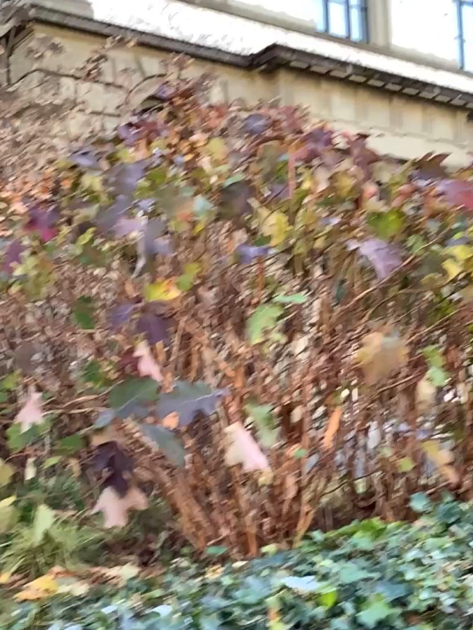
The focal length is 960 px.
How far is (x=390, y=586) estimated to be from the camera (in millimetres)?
2227

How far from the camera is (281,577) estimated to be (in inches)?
90.6

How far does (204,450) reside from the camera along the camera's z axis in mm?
3225

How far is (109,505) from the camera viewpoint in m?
2.78

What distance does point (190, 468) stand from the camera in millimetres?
3190
